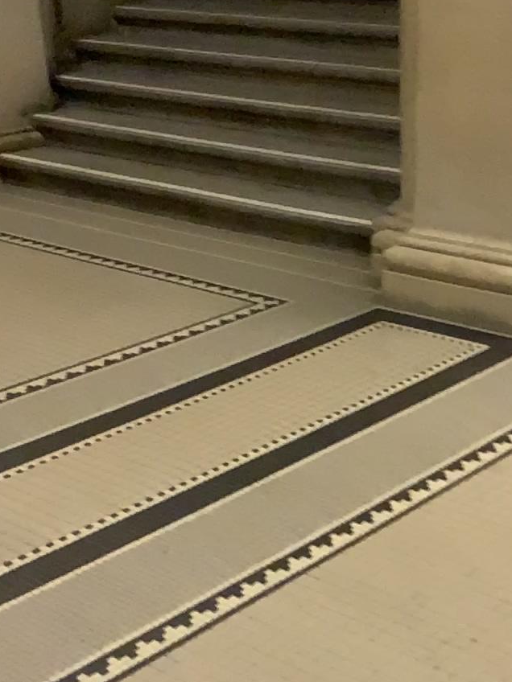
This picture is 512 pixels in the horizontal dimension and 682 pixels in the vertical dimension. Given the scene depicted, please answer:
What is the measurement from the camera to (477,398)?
3.92 m

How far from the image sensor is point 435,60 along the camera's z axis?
459 cm

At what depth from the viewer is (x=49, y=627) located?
2.79 meters

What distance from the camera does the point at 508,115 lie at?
4416mm

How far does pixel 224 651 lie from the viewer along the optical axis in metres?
2.66

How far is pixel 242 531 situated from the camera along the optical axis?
3.17m

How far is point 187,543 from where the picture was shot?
312cm

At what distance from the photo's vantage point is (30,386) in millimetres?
4232

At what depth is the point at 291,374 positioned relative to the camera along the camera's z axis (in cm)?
422
